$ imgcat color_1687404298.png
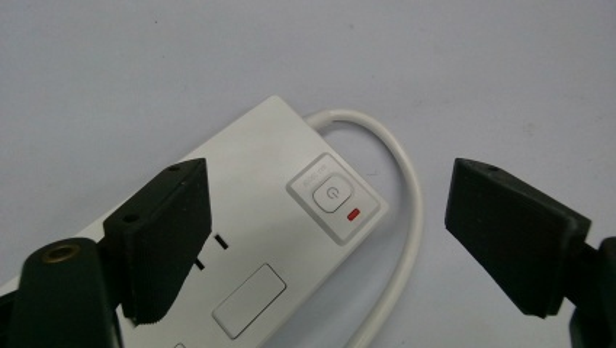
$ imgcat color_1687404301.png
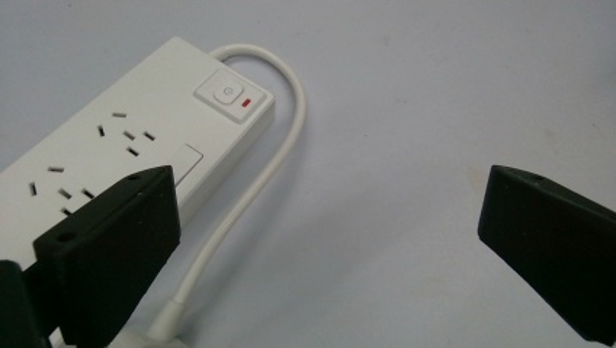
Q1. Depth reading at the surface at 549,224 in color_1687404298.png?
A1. Approx. 70 millimeters.

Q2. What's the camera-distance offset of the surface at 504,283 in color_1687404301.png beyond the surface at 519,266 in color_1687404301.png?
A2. Approx. 120 millimeters.

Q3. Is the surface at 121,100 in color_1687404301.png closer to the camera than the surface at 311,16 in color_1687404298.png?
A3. Yes.

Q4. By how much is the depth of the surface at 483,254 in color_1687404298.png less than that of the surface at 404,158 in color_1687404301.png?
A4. 140 millimeters.

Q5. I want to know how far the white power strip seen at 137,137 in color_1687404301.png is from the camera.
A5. Approx. 180 millimeters.

